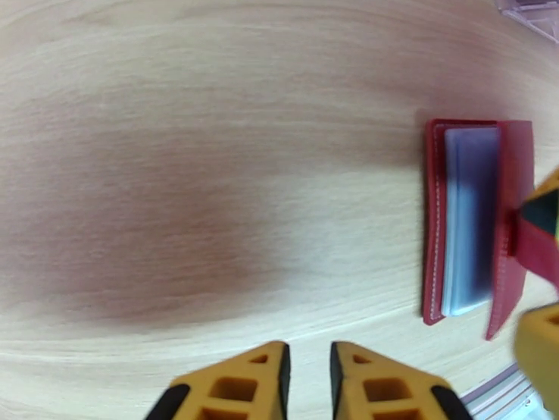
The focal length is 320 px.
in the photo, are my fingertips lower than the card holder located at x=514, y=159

Yes.

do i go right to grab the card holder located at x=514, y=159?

Yes.

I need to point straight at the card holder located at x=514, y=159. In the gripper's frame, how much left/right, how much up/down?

3.6 in to the right / 1.8 in up.

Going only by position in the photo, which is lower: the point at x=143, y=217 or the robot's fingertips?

The robot's fingertips.

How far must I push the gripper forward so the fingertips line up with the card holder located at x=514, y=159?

2.1 in.

